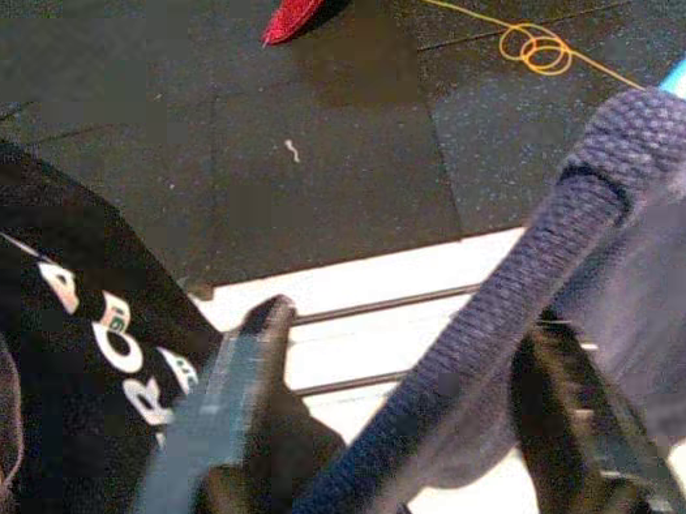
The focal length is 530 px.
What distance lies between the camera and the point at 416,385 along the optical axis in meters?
0.07

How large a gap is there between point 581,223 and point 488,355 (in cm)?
2.3

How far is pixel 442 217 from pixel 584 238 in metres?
0.88

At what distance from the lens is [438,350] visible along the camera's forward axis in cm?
7.1

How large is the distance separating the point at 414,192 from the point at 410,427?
92.3cm

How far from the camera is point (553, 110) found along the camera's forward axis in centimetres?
99.4

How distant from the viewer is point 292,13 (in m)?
1.14

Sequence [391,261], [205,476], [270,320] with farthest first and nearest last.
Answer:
[391,261], [270,320], [205,476]

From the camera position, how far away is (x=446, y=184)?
96.8cm

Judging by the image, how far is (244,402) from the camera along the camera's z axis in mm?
74

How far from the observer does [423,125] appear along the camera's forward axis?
1.03 metres

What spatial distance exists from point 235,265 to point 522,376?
921 mm

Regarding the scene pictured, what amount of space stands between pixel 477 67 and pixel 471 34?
3.65 inches

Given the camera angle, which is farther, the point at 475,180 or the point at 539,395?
the point at 475,180

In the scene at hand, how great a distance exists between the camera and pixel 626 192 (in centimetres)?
7.2

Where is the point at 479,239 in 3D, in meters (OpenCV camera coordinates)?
(0.237, -0.031, 0.916)

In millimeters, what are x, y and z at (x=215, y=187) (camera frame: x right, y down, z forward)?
(-251, -138, 1058)

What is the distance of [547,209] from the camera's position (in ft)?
0.25

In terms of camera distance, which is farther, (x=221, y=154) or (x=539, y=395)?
(x=221, y=154)

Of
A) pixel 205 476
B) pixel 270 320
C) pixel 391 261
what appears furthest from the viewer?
pixel 391 261

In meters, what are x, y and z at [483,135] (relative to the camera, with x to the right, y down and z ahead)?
(0.267, -0.232, 0.997)
